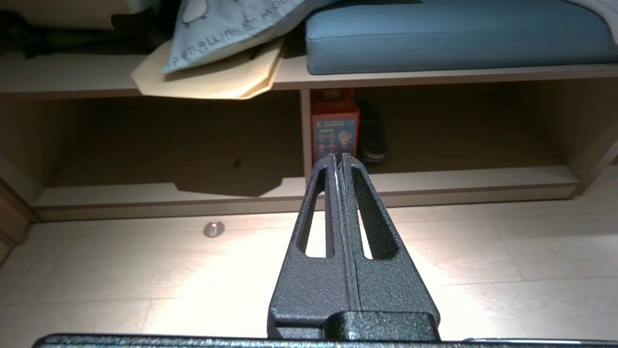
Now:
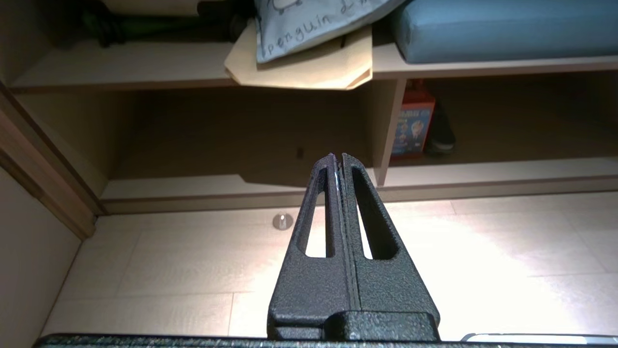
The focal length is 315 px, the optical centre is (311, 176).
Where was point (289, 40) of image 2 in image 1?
[193, 52]
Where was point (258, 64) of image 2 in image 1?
[164, 75]
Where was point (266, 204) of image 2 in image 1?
[199, 212]
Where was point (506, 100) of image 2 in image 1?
[448, 111]
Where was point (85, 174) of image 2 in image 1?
[15, 181]
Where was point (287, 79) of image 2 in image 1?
[187, 89]
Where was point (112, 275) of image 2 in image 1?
[36, 281]
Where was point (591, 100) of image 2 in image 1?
[528, 112]
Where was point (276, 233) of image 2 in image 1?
[205, 240]
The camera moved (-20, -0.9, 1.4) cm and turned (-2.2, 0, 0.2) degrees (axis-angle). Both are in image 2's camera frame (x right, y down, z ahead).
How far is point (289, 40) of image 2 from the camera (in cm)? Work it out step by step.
In image 1: (193, 52)
Lens distortion: small
With the camera's turn undone = (193, 52) rotated by (2.2, 0, -0.2) degrees = (191, 38)
Shift in x = 191 − 289 = -98 px
Pixels from centre = 191 − 311 = -120 px
Depth = (focal length × move right − pixels from centre × move ahead) ÷ shift = (315 × (-20) − (-120) × 1.4) ÷ (-98) = (-6300 − (-168)) ÷ (-98) = -6132 ÷ (-98) = 62.6 cm
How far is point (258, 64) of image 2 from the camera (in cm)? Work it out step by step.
In image 1: (164, 75)
Lens distortion: small
With the camera's turn undone = (164, 75) rotated by (2.2, 0, -0.2) degrees = (162, 62)
Shift in x = 162 − 258 = -96 px
Pixels from centre = 162 − 311 = -149 px
Depth = (focal length × move right − pixels from centre × move ahead) ÷ shift = (315 × (-20) − (-149) × 1.4) ÷ (-96) = (-6300 − (-208.6)) ÷ (-96) = -6091.4 ÷ (-96) = 63.5 cm
